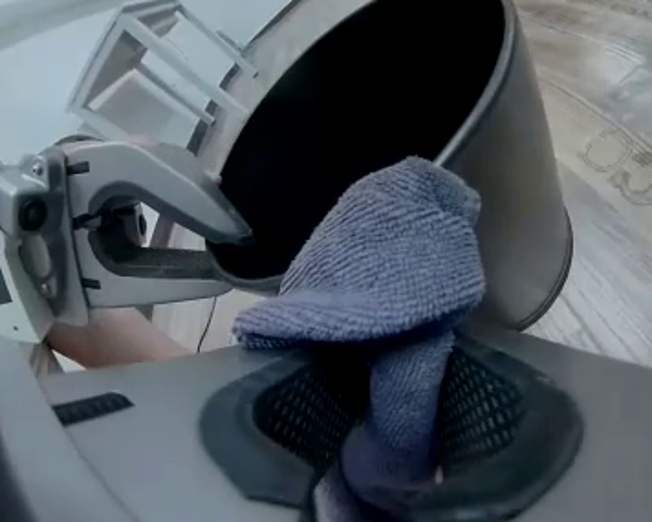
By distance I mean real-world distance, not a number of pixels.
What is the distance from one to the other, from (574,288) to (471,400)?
227mm

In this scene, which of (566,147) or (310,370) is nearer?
(310,370)

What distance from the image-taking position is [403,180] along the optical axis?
0.272ft

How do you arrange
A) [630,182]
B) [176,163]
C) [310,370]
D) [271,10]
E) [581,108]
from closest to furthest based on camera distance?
[310,370] → [176,163] → [630,182] → [581,108] → [271,10]

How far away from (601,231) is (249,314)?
0.310 meters

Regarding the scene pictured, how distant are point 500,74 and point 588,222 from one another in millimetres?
239

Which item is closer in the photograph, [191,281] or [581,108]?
[191,281]

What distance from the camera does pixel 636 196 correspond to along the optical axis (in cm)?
16.5

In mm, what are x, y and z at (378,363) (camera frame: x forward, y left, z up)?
(95, -16, -35)

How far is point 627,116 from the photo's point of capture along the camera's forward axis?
171 millimetres

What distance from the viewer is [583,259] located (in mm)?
203

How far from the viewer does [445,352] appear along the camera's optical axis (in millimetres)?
89

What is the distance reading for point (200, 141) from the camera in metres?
1.900

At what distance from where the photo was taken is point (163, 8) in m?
1.067

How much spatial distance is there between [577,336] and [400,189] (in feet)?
0.837

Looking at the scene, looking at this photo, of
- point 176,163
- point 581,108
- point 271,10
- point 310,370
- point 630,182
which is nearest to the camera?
point 310,370

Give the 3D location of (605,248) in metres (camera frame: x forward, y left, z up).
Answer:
(0.187, -0.265, -0.006)

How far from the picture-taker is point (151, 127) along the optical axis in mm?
1588

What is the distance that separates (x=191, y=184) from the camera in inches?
5.81

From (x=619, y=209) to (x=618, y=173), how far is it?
0.045 meters

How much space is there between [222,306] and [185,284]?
0.488 meters

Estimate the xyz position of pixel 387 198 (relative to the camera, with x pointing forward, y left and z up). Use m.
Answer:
(0.083, -0.019, 0.019)

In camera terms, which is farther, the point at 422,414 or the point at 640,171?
the point at 640,171
